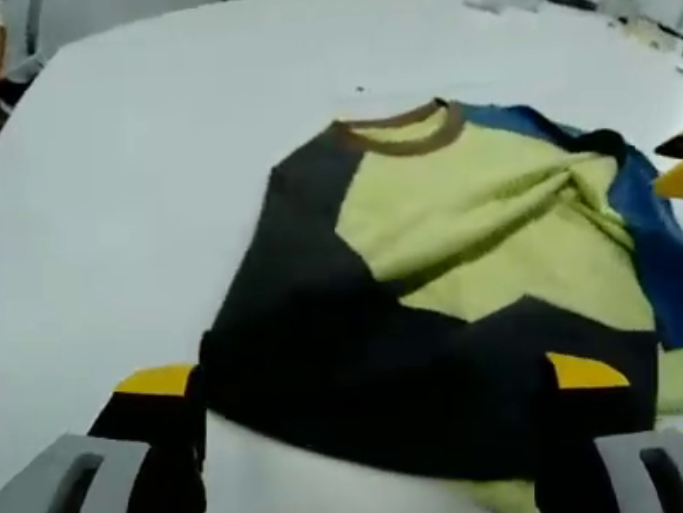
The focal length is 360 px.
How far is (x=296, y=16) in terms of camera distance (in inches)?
22.16

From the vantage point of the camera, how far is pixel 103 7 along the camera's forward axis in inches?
58.79

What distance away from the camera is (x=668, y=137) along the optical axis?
1.156 ft

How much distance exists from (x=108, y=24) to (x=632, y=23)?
3.015m

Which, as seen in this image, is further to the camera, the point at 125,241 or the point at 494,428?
the point at 125,241

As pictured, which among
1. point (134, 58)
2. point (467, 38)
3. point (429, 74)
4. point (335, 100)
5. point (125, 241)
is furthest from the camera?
point (467, 38)

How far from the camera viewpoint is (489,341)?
157mm

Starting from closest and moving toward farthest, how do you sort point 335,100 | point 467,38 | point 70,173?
point 70,173 → point 335,100 → point 467,38

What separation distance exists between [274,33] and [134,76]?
0.234 metres

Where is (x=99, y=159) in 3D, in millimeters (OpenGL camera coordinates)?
(-232, 80, -281)

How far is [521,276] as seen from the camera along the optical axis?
0.209 m

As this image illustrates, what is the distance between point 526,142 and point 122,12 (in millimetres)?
2462

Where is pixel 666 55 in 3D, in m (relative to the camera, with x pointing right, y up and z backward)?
(1.293, 0.735, -0.826)

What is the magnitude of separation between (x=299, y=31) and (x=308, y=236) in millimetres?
457

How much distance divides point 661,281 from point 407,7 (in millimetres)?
733

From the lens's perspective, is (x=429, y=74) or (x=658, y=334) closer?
(x=658, y=334)

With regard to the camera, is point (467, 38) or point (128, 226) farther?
point (467, 38)

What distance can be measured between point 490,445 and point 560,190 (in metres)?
0.203

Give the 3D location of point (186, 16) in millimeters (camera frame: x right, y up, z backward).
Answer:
(-347, 492, -600)

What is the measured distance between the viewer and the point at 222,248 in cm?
22.3

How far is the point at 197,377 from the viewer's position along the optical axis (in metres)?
0.096

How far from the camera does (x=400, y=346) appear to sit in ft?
0.563

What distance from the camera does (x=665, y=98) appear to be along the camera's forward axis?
1.528 ft
